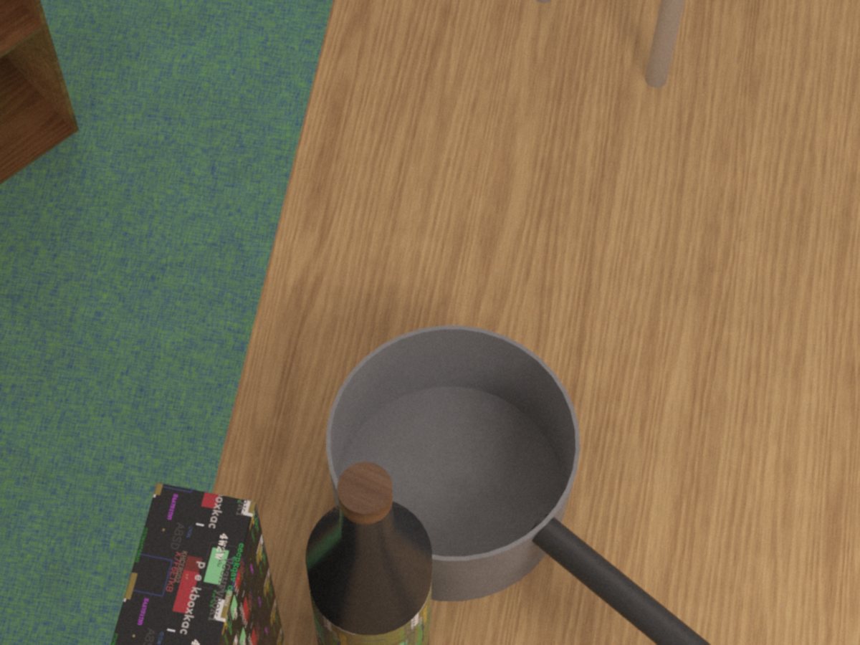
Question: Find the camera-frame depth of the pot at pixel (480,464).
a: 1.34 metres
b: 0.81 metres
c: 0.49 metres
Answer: a

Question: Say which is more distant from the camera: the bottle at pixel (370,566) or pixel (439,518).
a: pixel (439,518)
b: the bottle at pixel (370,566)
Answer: a

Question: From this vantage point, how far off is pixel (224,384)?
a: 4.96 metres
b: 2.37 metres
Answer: b

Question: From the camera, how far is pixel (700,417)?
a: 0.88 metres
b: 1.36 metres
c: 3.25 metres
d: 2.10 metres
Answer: b

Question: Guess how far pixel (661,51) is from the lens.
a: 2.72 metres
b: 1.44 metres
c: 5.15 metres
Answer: b

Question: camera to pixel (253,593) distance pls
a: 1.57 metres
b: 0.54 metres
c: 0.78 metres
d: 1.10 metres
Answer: d

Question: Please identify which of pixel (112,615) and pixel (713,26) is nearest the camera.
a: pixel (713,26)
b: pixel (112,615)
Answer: a

